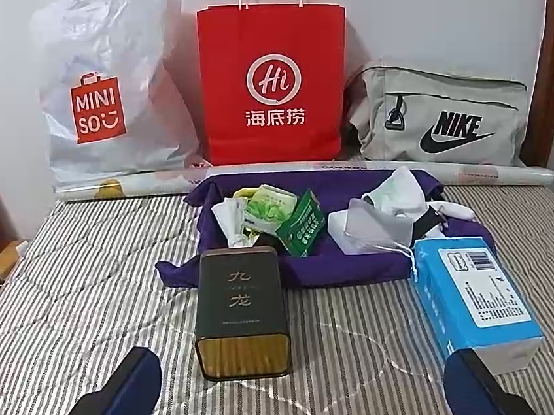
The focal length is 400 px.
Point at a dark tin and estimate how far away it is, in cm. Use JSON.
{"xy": [242, 309], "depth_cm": 34.0}
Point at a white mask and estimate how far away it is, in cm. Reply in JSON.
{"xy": [365, 228], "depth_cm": 48.0}
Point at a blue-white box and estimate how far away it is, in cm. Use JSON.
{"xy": [475, 304], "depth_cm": 35.3}
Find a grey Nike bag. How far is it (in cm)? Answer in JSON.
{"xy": [440, 116], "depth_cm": 62.9}
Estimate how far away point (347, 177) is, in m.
0.603
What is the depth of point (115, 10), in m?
0.470
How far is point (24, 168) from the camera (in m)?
0.712
